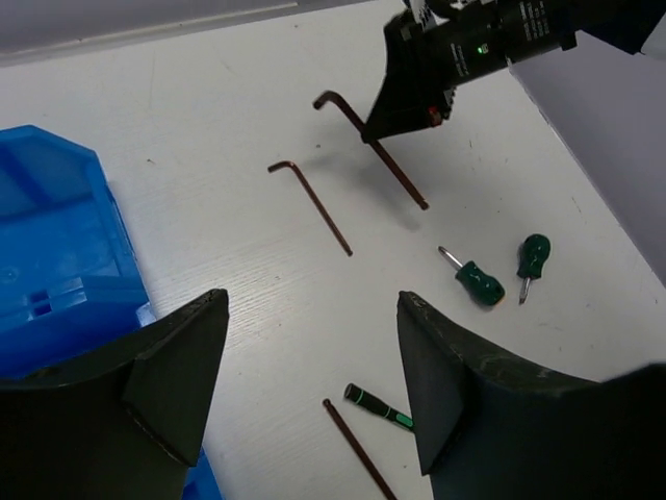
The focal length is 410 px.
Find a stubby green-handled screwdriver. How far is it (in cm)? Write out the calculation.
Position in the image: (535, 250)
Opposite edges: (520, 291), (541, 234)
Size in pixels = sqrt((541 - 520)**2 + (291 - 234)**2) = 61 px
True size ~ 8.0 cm
Depth = focal length * true size / size in pixels = 410 * 8.0 / 61 = 53.8 cm
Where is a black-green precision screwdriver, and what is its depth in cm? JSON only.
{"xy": [361, 398], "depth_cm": 42.7}
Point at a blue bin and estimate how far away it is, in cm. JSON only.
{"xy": [73, 291], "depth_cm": 30.6}
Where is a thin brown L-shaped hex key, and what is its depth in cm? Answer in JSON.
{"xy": [403, 177], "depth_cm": 49.6}
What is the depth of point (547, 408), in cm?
4.9
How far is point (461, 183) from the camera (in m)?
0.574
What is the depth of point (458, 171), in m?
0.580
